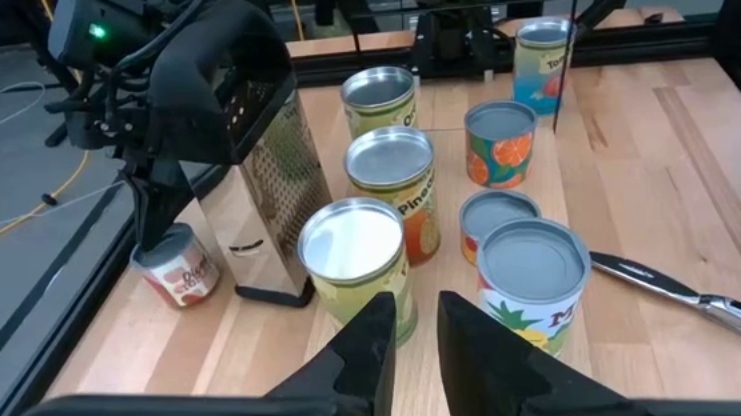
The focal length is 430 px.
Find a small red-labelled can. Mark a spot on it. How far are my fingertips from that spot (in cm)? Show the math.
Where the fingertips would meet: at (413, 308), depth ≈ 11.0 cm
Small red-labelled can: at (179, 267), depth ≈ 40.1 cm
Ahead = object depth − fingertip depth = 40.1 − 11.0 = 29.1 cm
Right of the fingertips ≈ -19.1 cm
Down from the fingertips ≈ 1.3 cm
Total distance = √(ahead² + right² + down²) = √(29.1² + (-19.1)² + 1.3²) = 34.8 cm
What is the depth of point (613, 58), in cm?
60.8
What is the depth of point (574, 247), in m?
0.258
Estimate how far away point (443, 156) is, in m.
0.470
